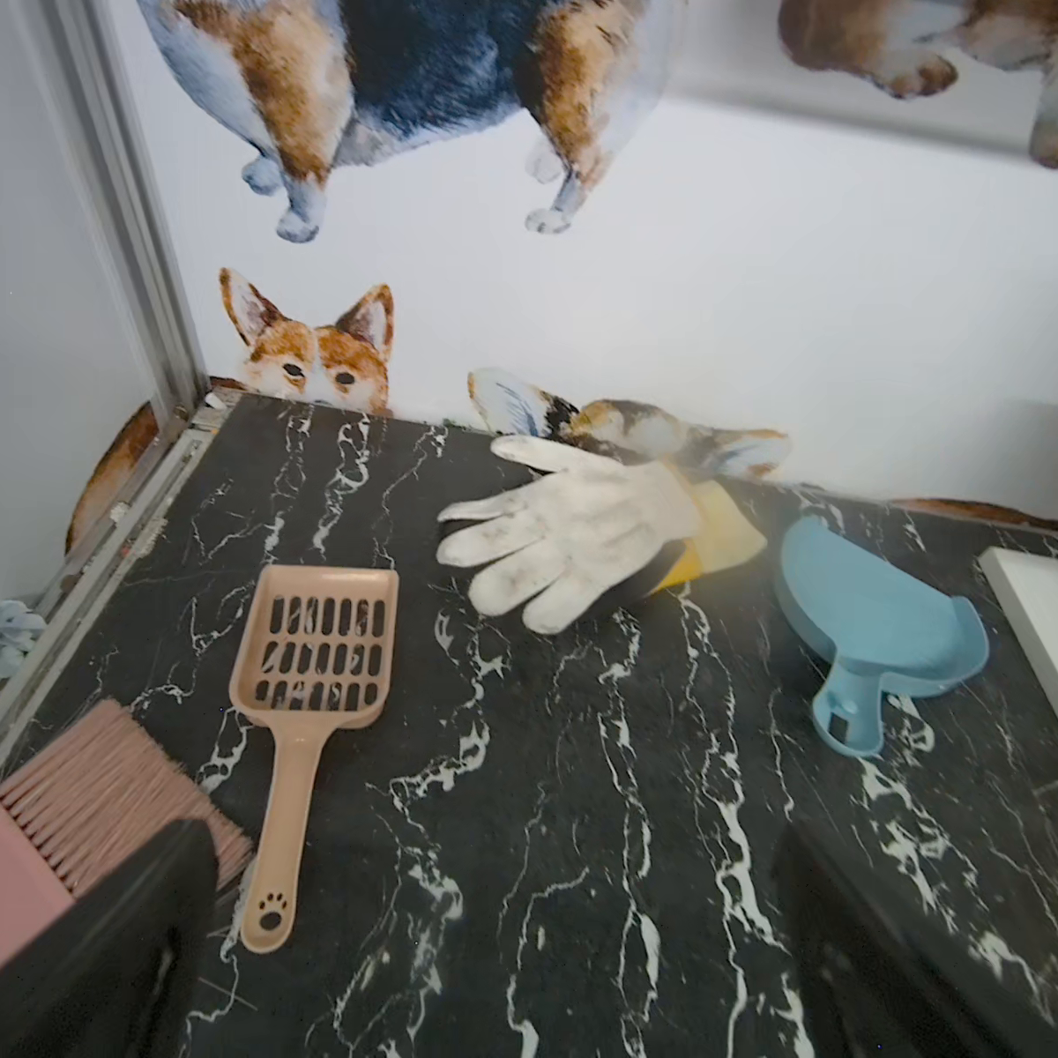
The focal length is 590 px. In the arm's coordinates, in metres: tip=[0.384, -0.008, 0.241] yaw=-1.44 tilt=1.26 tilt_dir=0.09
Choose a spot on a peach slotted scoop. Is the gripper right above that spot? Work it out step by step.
Peach slotted scoop: pixel (314, 663)
Where the gripper would land: (441, 1040)
Error right in the picture ~ -0.090 m
Error up in the picture ~ 0.166 m
Picture right, in the arm's axes = (cos(yaw), sin(yaw)) = (cos(-1.44), sin(-1.44)) = (0.130, -0.991)
Picture up, in the arm's axes = (-sin(yaw), cos(yaw)) = (0.991, 0.130)
Move = error right * picture right + error up * picture up = -0.090 * (0.130, -0.991) + 0.166 * (0.991, 0.130) = (0.153, 0.111) m
New position = tip + move = (0.384, -0.008) + (0.153, 0.111) = (0.537, 0.103) m
Length of the move = sqrt(0.153**2 + 0.111**2) = 0.189 m
Lined up (within 0.02 m)? 0.189 >= 0.02, so no
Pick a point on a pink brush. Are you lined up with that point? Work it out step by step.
Pink brush: pixel (26, 846)
Where the gripper would land: (441, 1040)
Error right in the picture ~ -0.200 m
Error up in the picture ~ 0.064 m
Picture right, in the arm's axes = (cos(yaw), sin(yaw)) = (cos(-1.44), sin(-1.44)) = (0.130, -0.991)
Picture up, in the arm's axes = (-sin(yaw), cos(yaw)) = (0.991, 0.130)
Move = error right * picture right + error up * picture up = -0.200 * (0.130, -0.991) + 0.064 * (0.991, 0.130) = (0.037, 0.207) m
New position = tip + move = (0.384, -0.008) + (0.037, 0.207) = (0.421, 0.199) m
Length of the move = sqrt(0.037**2 + 0.207**2) = 0.210 m
Lined up (within 0.02 m)? 0.210 >= 0.02, so no
